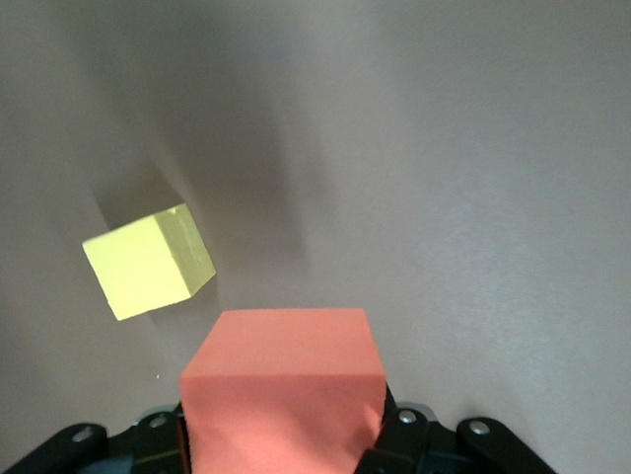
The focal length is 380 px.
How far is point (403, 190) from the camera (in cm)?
28.5
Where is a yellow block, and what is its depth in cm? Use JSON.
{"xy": [148, 262], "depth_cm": 26.0}
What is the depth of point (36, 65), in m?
0.299
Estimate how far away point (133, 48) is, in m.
0.287
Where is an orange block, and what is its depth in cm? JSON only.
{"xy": [281, 390], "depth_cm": 10.6}
